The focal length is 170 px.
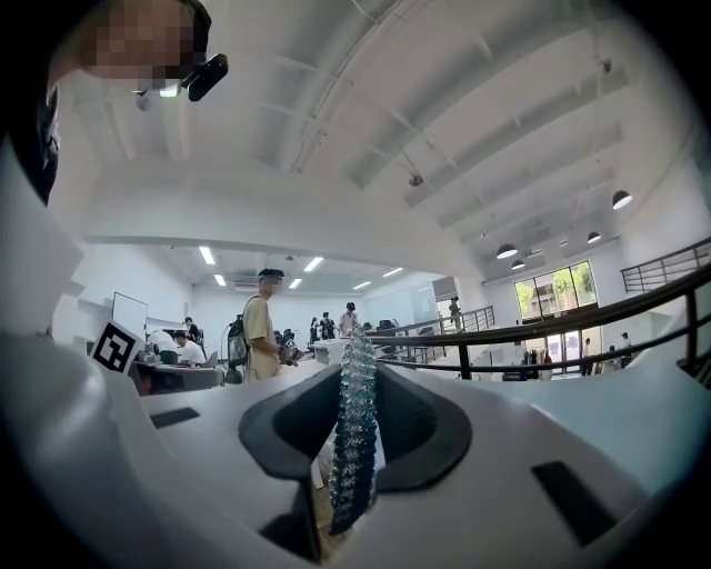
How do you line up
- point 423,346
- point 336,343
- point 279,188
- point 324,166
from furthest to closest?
point 324,166, point 279,188, point 336,343, point 423,346

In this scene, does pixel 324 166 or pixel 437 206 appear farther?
pixel 437 206

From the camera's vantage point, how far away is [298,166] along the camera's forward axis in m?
2.13

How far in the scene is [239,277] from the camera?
196.49 inches

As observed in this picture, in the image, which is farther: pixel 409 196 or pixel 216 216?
pixel 409 196

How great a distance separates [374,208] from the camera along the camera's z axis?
308.3cm

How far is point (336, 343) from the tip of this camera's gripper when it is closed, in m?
1.48

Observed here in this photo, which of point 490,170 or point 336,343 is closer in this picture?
point 336,343

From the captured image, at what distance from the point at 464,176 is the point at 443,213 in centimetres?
134.9

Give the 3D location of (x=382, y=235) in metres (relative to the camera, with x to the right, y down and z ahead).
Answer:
(0.441, -0.843, 3.038)

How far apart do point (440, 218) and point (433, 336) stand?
13.981ft

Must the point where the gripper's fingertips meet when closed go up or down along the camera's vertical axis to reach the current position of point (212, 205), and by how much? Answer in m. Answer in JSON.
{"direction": "up", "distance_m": 0.939}

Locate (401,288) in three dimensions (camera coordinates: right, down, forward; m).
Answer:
(1.597, 0.308, 6.153)

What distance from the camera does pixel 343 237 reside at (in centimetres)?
250.2

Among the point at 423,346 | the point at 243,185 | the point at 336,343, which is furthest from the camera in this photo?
the point at 243,185

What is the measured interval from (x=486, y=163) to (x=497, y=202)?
1.38 metres

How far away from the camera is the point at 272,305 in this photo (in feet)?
17.34

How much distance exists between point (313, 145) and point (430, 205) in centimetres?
305.9

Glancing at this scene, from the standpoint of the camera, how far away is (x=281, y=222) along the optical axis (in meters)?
1.97

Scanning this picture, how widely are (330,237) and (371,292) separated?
14.302 ft

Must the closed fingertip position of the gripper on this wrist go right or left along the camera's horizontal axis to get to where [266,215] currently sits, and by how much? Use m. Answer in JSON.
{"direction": "left", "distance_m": 1.163}

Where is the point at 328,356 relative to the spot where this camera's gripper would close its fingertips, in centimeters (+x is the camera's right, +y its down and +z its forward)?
(-27.5, 64.4, 133.3)

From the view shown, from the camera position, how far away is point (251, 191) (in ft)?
5.92

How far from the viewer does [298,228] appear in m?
2.10

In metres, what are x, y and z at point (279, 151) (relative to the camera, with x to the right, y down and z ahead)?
(-1.147, -1.853, 1.923)

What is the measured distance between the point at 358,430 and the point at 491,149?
157.68 inches

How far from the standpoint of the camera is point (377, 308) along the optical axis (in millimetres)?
6536
